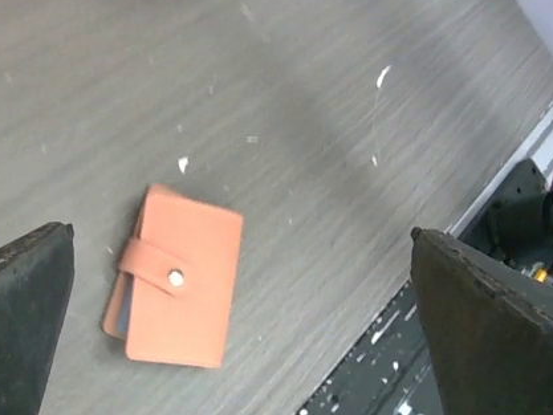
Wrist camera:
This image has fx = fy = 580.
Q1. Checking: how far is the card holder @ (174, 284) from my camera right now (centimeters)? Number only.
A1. 36.0

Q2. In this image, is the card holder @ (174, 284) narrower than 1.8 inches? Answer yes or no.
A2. No.

